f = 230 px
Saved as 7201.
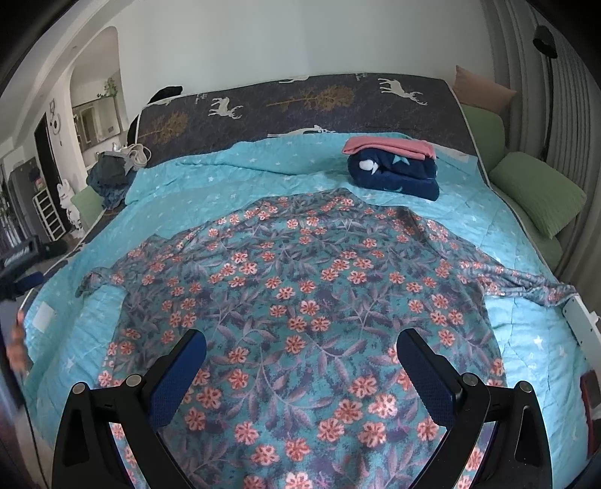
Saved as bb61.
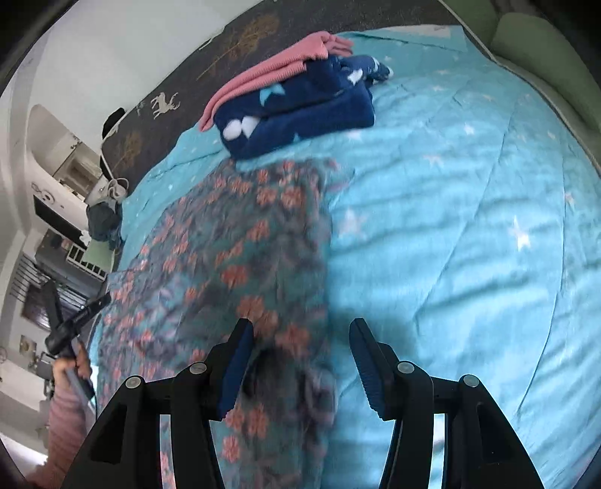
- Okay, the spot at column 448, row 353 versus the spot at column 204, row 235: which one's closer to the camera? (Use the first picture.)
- The spot at column 448, row 353.
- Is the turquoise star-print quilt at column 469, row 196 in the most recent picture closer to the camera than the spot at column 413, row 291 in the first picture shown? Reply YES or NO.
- YES.
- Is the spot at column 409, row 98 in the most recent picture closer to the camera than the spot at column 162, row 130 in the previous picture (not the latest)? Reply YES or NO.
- YES.
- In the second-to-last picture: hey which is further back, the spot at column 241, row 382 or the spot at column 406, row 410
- The spot at column 241, row 382.
